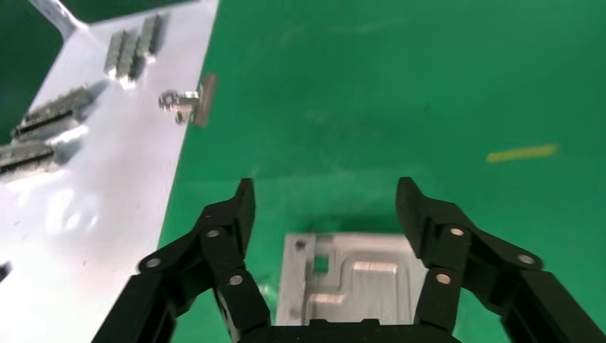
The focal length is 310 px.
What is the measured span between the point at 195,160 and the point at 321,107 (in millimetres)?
161

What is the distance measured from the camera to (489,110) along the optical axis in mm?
305

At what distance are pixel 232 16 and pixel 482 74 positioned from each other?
34.4cm

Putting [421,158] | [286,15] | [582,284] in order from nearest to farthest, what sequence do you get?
1. [582,284]
2. [421,158]
3. [286,15]

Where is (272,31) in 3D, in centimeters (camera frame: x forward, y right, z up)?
(41.9, -4.2, 19.5)

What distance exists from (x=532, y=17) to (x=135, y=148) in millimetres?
608

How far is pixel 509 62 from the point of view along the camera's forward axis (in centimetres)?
32.0

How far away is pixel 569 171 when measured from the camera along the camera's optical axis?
0.264 metres

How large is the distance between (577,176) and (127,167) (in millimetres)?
612

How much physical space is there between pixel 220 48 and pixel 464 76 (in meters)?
0.312

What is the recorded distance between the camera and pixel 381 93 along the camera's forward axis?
0.343 meters

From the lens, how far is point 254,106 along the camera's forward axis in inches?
14.90

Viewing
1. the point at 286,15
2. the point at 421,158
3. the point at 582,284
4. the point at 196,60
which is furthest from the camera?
the point at 196,60

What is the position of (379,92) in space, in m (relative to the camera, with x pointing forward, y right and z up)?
(0.345, 0.084, 0.092)

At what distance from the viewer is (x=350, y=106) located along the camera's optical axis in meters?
0.347

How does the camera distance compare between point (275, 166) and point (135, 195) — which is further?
point (135, 195)

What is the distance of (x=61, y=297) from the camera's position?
476 millimetres

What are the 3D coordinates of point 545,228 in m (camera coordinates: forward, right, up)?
(0.251, 0.197, -0.043)

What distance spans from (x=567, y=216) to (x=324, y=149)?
21.8cm

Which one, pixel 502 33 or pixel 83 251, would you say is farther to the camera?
pixel 83 251

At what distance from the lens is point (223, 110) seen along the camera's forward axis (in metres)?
0.387

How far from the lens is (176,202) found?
0.352 m

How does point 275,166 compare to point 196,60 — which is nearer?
point 275,166
